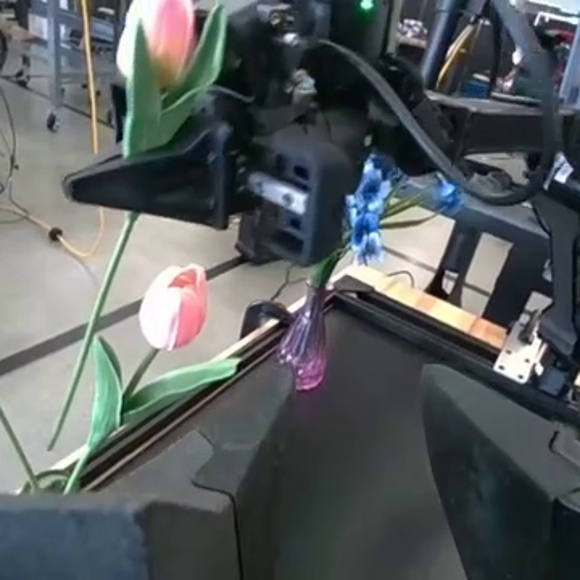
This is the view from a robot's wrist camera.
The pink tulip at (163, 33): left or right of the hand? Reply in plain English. Left, judging by the image.
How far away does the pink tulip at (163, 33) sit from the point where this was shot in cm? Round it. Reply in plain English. Roughly 24 cm from the viewpoint.
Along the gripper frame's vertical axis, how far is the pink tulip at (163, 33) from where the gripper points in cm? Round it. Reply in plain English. 9 cm up relative to the gripper axis.
